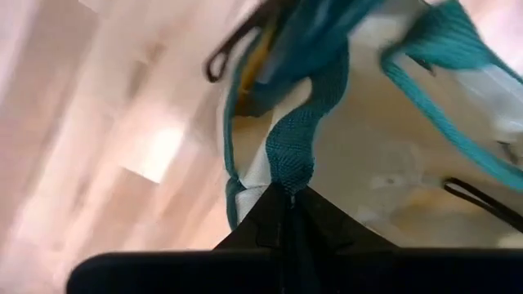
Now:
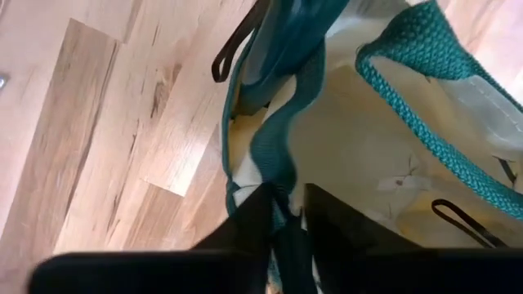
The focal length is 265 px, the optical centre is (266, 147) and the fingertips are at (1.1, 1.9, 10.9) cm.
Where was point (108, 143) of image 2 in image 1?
[78, 122]
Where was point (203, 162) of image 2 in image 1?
[181, 148]
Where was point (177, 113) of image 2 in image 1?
[157, 97]
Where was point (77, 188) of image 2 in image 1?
[40, 167]
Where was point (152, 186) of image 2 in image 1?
[124, 171]
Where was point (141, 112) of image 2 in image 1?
[117, 92]
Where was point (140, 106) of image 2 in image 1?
[118, 86]
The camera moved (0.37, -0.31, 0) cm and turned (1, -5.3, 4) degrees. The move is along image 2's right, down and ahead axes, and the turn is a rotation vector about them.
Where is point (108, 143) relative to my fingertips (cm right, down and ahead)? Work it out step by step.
In image 1: (78, 122)
Lens distortion: small
With the camera's turn undone = (78, 122) rotated by (-1, 5.3, -4) degrees = (112, 140)
Disparity in x = 112 - 108 = 4 px, too small to triangulate
Depth by eye: about 22.0 cm
Right of the camera = (x - centre x) * depth / focal length = (108 - 266) * 22.0 / 265 = -13.1 cm
Down from the camera = (y - centre y) * depth / focal length = (143 - 147) * 22.0 / 265 = -0.3 cm
From the fingertips = (right, down, depth) - fingertips = (-13.1, -0.3, 22.0) - (1.1, 1.9, 10.9) = (-14.2, -2.2, 11.1) cm
Would closing now pinch that exact spot? no
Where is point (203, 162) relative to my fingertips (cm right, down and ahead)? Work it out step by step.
In image 1: (181, 148)
Lens distortion: small
With the camera's turn undone = (181, 148) rotated by (-1, 5.3, -4) degrees = (208, 157)
Disparity in x = 208 - 203 = 5 px, too small to triangulate
Depth by eye: about 23.0 cm
Right of the camera = (x - centre x) * depth / focal length = (203 - 266) * 23.0 / 265 = -5.5 cm
Down from the camera = (y - centre y) * depth / focal length = (162 - 147) * 23.0 / 265 = 1.3 cm
From the fingertips = (right, down, depth) - fingertips = (-5.5, 1.3, 23.0) - (1.1, 1.9, 10.9) = (-6.6, -0.6, 12.1) cm
Would closing now pinch that exact spot? no
